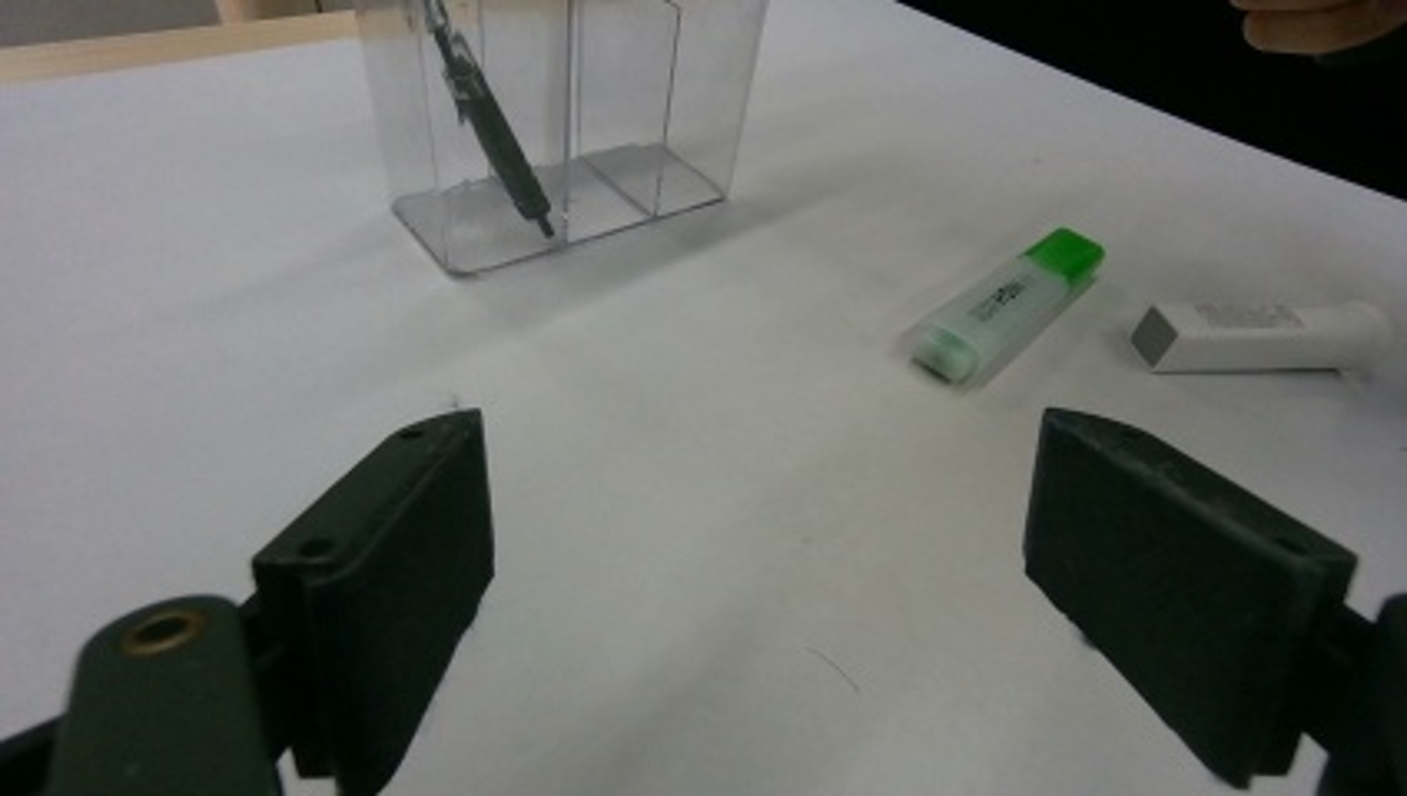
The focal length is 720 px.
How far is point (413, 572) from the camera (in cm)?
7.4
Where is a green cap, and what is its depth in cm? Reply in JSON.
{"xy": [1066, 253], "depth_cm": 28.6}
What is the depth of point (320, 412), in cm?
19.5
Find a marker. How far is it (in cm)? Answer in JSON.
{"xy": [1000, 313], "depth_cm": 25.0}
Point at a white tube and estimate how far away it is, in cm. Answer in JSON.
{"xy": [1202, 339], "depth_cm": 25.0}
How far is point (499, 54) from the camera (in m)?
0.201
